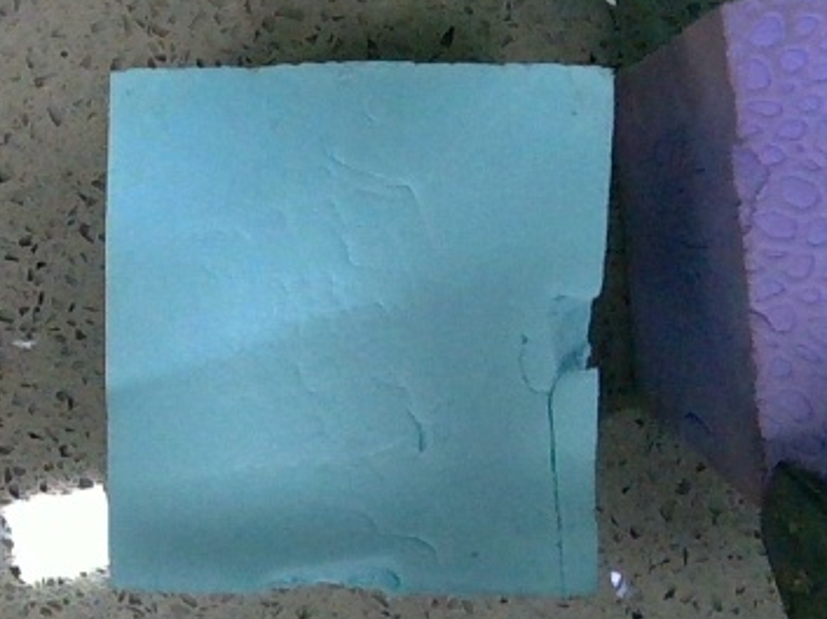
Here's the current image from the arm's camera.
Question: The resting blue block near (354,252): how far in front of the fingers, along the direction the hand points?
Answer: That'd be 12mm.

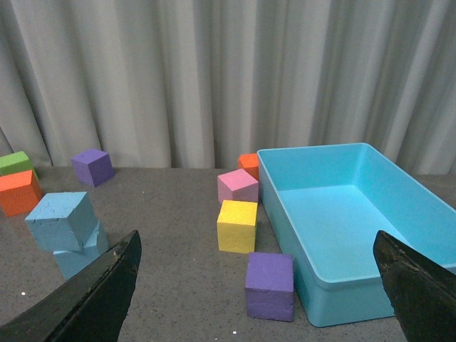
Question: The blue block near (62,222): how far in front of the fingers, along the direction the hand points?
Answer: That'd be 204mm.

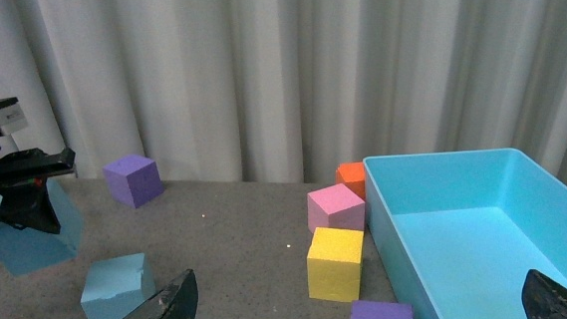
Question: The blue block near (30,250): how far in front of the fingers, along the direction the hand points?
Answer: That'd be 207mm.

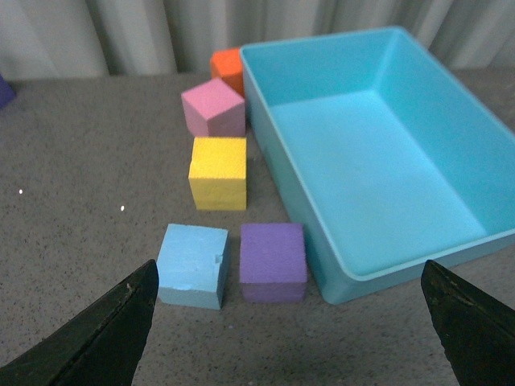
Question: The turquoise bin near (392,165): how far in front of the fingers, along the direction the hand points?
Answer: That'd be 312mm.

